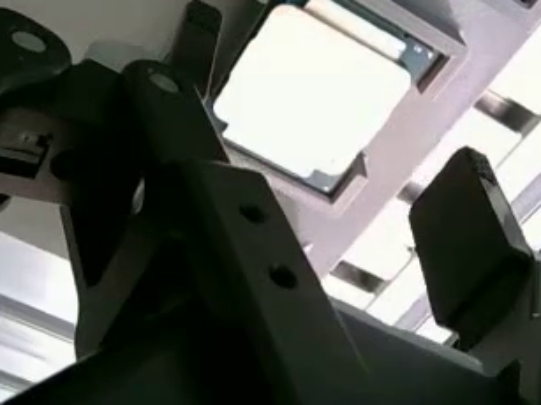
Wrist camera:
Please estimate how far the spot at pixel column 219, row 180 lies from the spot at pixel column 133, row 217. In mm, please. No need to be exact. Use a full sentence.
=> A straight line from the spot at pixel column 219, row 180 to the spot at pixel column 133, row 217 would be 17 mm long.
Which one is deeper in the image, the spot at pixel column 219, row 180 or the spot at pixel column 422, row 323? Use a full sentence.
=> Measured from the camera, the farther of the spot at pixel column 422, row 323 and the spot at pixel column 219, row 180 is the spot at pixel column 422, row 323.
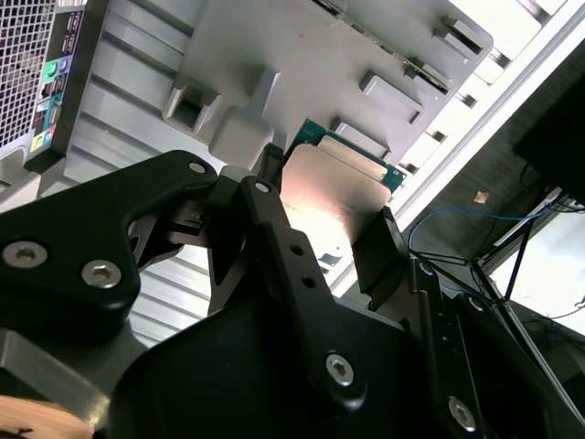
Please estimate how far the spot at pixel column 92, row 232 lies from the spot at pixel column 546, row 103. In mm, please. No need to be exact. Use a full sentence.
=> A straight line from the spot at pixel column 92, row 232 to the spot at pixel column 546, row 103 would be 1421 mm long.
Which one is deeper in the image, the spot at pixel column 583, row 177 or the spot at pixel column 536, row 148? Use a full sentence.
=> Measured from the camera, the farther of the spot at pixel column 536, row 148 and the spot at pixel column 583, row 177 is the spot at pixel column 536, row 148.
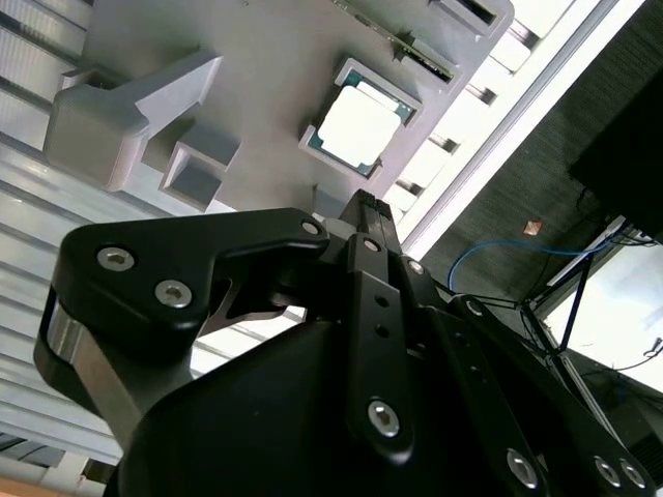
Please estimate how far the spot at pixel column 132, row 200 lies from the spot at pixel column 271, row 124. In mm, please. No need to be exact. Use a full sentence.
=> A straight line from the spot at pixel column 132, row 200 to the spot at pixel column 271, row 124 would be 128 mm long.
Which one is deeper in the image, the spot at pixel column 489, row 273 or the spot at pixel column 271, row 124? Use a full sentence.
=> Measured from the camera, the farther of the spot at pixel column 271, row 124 and the spot at pixel column 489, row 273 is the spot at pixel column 489, row 273.
